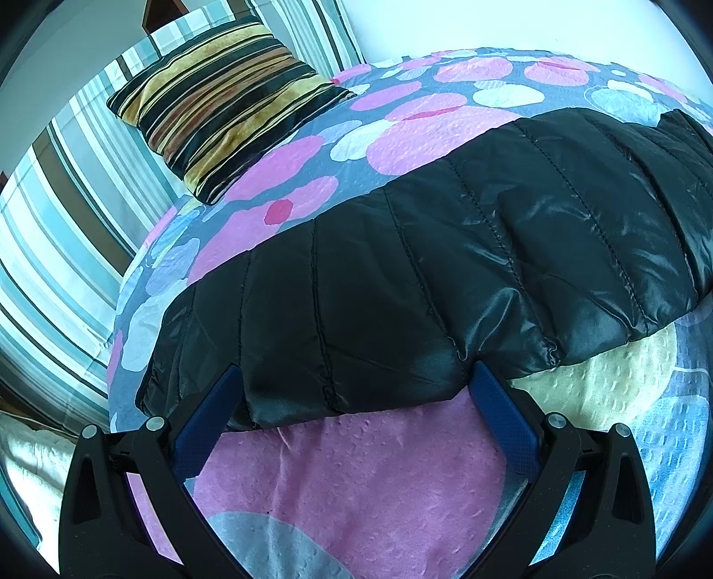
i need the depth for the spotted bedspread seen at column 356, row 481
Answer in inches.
3.4 inches
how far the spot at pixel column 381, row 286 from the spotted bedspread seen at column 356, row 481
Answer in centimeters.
8.4 centimeters
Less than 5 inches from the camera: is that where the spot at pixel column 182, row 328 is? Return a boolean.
False
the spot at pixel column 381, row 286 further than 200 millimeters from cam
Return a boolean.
False
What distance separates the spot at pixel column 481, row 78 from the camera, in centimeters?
31.5 centimeters
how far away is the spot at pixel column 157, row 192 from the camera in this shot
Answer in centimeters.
46.7 centimeters
